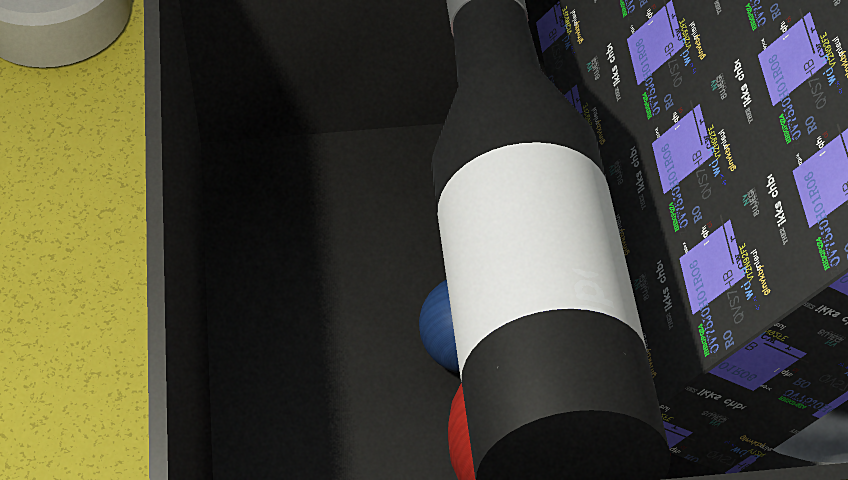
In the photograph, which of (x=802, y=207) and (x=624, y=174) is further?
(x=624, y=174)

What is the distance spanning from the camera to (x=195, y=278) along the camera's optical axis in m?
0.718

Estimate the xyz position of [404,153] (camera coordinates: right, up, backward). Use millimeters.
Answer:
(-9, 38, -825)

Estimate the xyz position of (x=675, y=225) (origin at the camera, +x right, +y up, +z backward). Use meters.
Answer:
(0.088, 0.005, -0.649)

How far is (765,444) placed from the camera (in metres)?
0.651

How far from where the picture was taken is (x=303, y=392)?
74.7 cm

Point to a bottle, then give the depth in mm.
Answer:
(537, 271), 586 mm

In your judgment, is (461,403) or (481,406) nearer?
(481,406)

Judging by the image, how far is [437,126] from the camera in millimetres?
835

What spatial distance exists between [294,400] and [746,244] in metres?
0.213

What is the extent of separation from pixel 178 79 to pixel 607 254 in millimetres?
203

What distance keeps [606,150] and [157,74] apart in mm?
173

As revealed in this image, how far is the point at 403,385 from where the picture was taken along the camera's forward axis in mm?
749

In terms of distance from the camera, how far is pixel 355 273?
78.4cm

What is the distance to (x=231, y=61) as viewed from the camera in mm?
791

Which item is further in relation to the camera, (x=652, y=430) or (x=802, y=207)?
(x=802, y=207)

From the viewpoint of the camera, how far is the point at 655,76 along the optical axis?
68.7 centimetres

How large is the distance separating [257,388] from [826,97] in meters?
0.265
